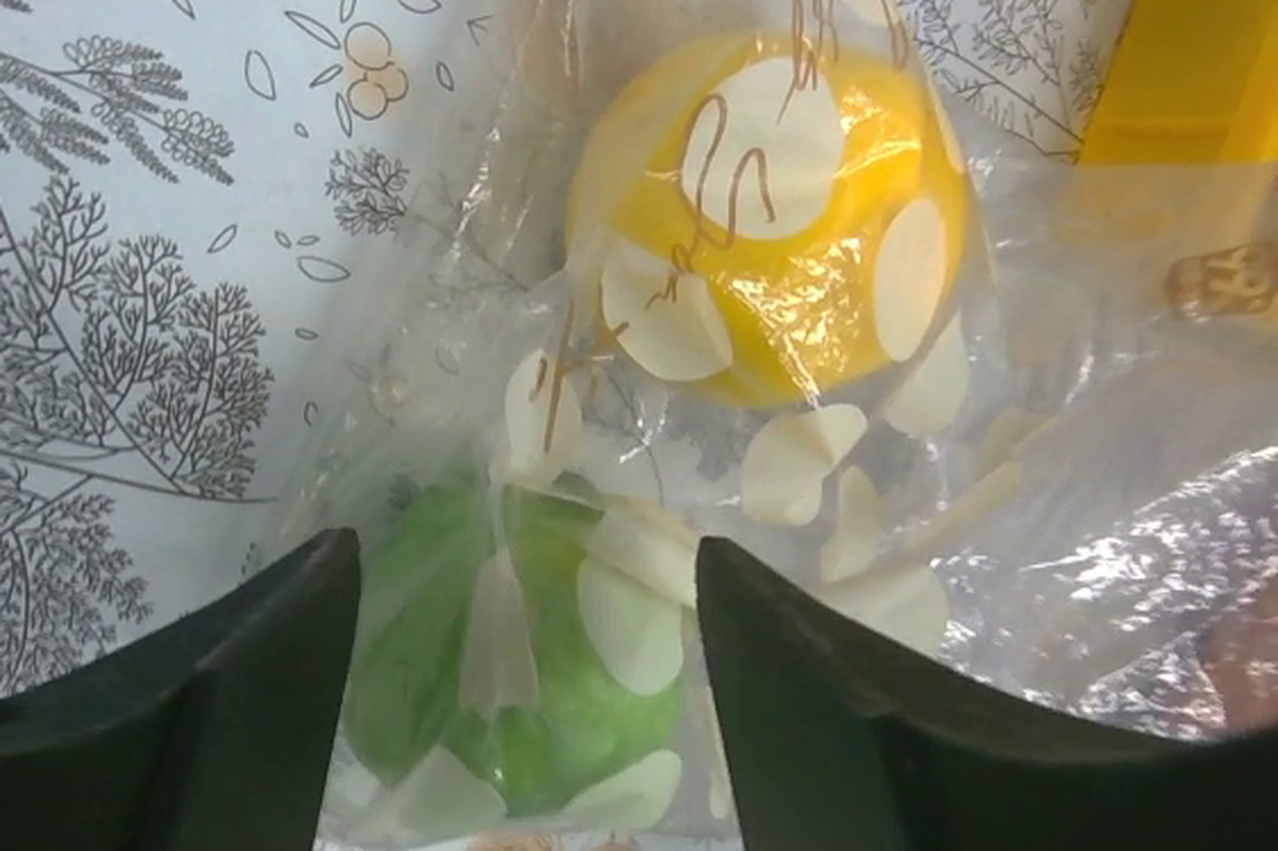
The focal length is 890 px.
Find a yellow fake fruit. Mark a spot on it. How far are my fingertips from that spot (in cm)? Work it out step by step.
Where the fingertips would meet: at (525, 554), depth ≈ 14.9 cm
Yellow fake fruit: at (766, 212), depth ≈ 15.0 cm
Ahead = object depth - fingertip depth = 15.0 - 14.9 = 0.1 cm
Right of the fingertips ≈ 4.1 cm
Down from the fingertips ≈ -5.7 cm
Straight-line distance = √(ahead² + right² + down²) = √(0.1² + 4.1² + (-5.7)²) = 7.0 cm
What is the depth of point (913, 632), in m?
0.18
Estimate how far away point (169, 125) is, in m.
0.16
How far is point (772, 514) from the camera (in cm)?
16.6
